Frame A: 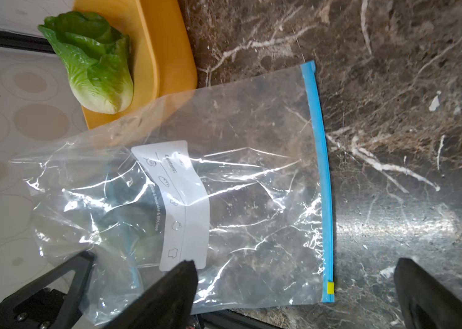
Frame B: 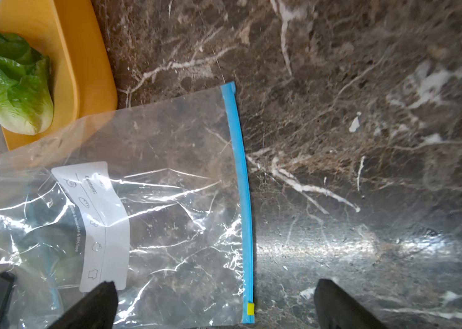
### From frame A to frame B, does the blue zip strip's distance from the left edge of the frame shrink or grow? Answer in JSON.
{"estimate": "shrink"}

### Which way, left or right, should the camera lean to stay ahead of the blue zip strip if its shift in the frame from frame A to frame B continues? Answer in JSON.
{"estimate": "left"}

